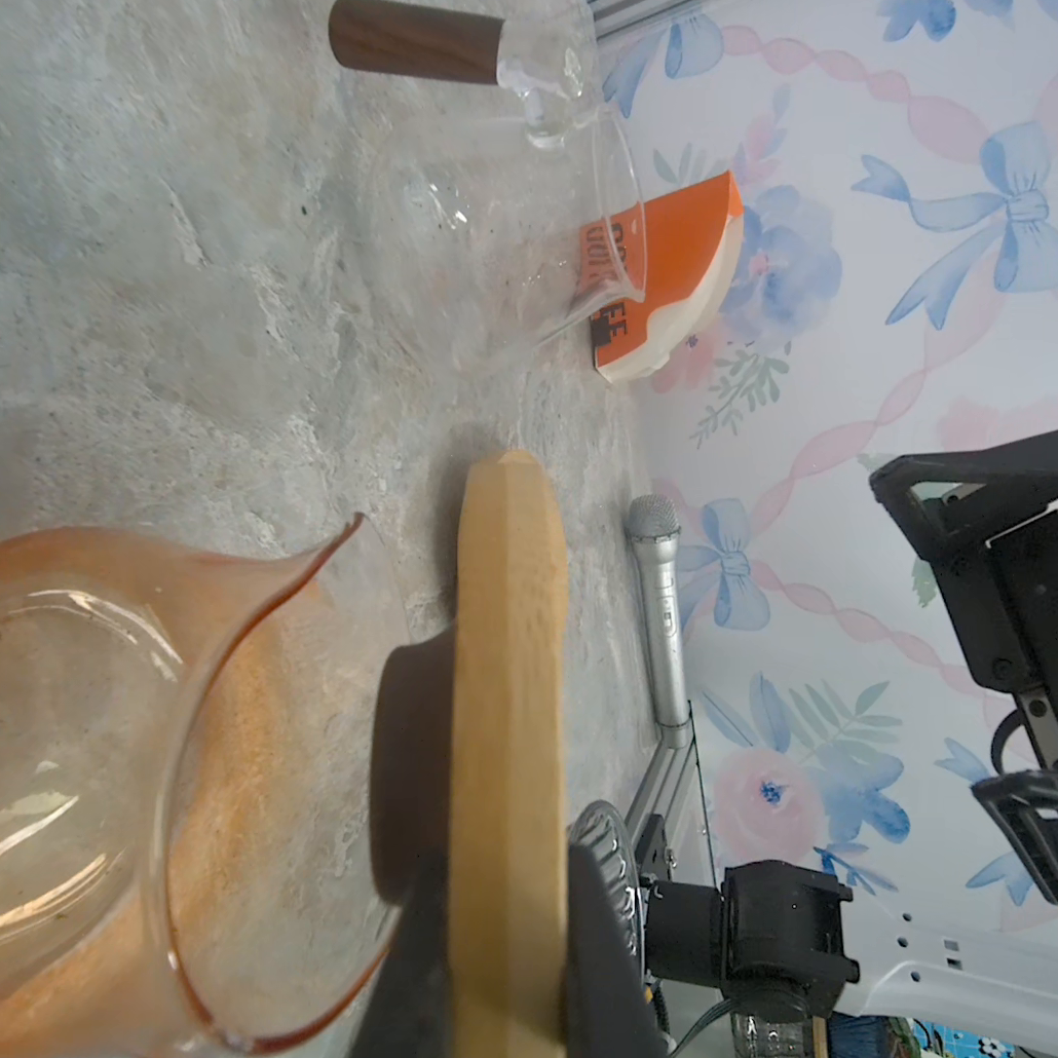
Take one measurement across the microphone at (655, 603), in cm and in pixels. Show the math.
Actual size ≈ 21.2 cm
Opposite edges: (651, 495), (661, 725)
Apparent size = √((661 - 651)² + (725 - 495)²) = 230 px
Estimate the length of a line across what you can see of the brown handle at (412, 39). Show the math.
Actual size ≈ 6.1 cm
Opposite edges: (329, 29), (497, 51)
Apparent size = √((497 - 329)² + (51 - 29)²) = 169 px
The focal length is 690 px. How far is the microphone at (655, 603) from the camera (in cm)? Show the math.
Distance from the camera = focal length · actual size / apparent size = 690 · 21.2 / 230 = 63.6 cm
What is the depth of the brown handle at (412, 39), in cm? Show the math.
Distance from the camera = focal length · actual size / apparent size = 690 · 6.1 / 169 = 24.9 cm
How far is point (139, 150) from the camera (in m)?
0.208
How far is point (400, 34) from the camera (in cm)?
24.7
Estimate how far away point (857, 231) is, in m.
0.697
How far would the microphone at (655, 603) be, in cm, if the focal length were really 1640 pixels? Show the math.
Distance from the camera = focal length · actual size / apparent size = 1640 · 21.2 / 230 = 151.2 cm
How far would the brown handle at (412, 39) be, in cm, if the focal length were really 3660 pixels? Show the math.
Distance from the camera = focal length · actual size / apparent size = 3660 · 6.1 / 169 = 132.1 cm
